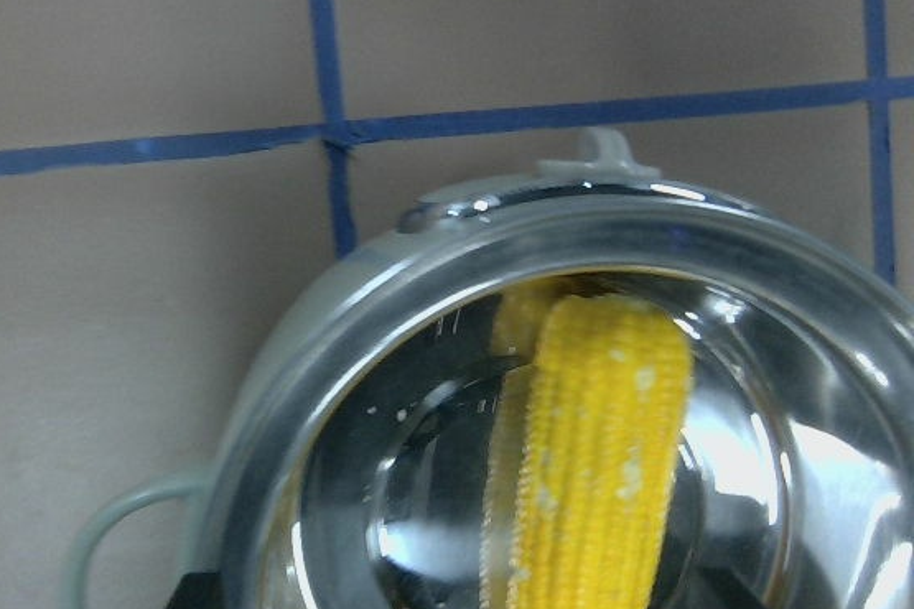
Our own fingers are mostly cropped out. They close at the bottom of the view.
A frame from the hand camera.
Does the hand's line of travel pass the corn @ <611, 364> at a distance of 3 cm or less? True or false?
False
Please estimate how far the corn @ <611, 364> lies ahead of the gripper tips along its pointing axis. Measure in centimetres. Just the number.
8.9
